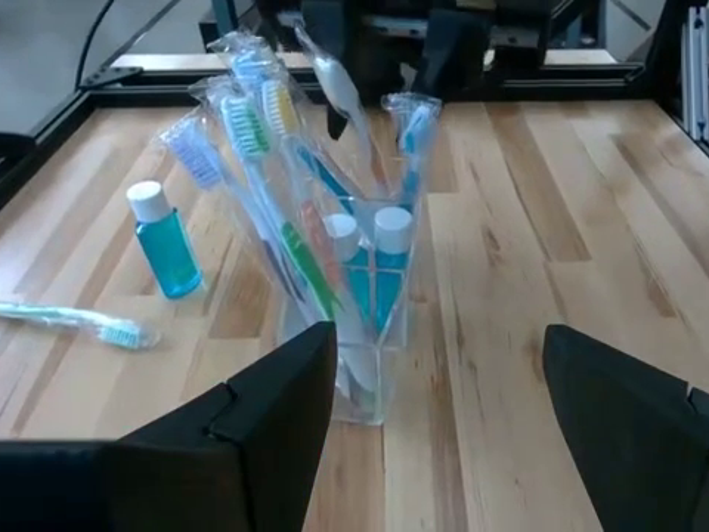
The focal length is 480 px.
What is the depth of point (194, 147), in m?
0.23
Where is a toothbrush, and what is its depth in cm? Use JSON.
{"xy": [123, 333], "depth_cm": 33.1}
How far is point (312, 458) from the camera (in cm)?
8.8
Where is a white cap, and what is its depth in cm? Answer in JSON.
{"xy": [149, 204], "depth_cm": 32.0}
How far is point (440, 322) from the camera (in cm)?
35.5
